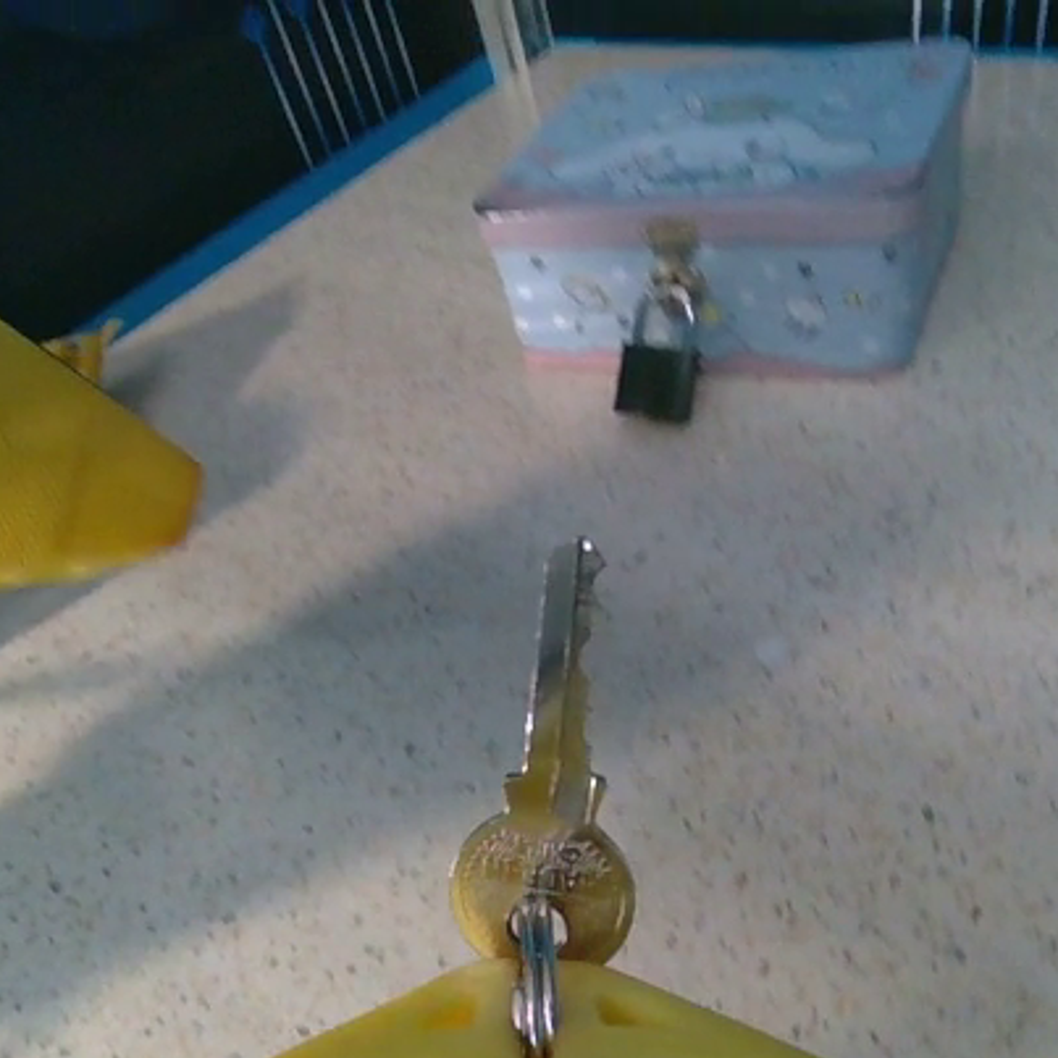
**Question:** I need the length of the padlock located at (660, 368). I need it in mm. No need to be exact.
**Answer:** 51

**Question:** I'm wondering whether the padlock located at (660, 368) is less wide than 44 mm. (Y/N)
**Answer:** Y.

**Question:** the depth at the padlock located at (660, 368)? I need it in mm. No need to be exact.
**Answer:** 398

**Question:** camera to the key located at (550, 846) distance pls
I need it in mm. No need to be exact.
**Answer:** 95

